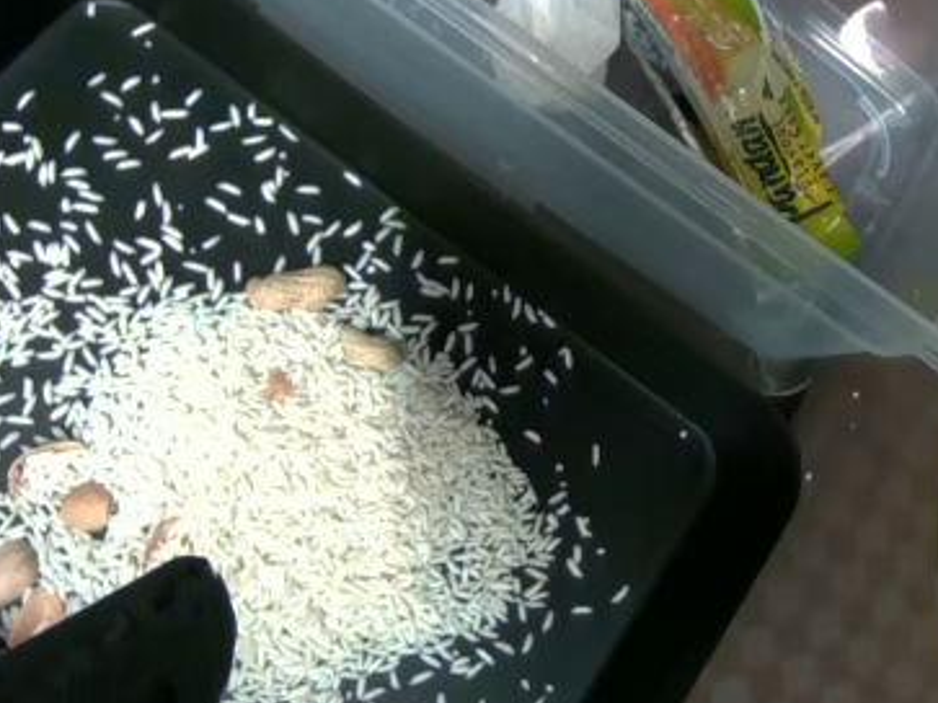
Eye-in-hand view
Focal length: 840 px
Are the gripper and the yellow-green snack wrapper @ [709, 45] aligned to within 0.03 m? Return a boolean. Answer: false
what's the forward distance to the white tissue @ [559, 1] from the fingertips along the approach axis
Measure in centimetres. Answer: approximately 19.4 cm
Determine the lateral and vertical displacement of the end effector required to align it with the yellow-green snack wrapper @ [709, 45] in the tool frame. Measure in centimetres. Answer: 3.8 cm right, 2.7 cm up
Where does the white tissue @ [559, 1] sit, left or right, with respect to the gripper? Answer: left
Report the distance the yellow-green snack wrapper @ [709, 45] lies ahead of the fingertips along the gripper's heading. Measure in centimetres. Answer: approximately 21.5 cm
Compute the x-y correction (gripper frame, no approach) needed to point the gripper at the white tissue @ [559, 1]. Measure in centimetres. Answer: 1.1 cm left, 4.3 cm up
